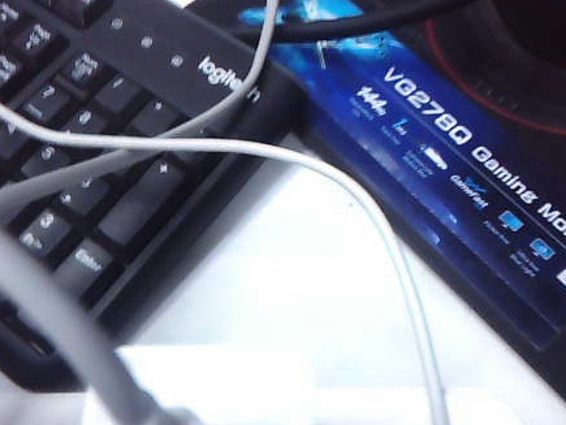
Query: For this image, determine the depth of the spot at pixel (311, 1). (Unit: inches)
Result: 11.0 inches
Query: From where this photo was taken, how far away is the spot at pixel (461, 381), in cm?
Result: 20.3 centimetres
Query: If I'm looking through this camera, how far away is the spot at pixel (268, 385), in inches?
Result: 3.1 inches
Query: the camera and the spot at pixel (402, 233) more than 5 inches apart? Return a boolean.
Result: true
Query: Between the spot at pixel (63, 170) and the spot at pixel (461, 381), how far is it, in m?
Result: 0.155 metres
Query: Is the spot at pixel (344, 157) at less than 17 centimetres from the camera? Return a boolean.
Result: false
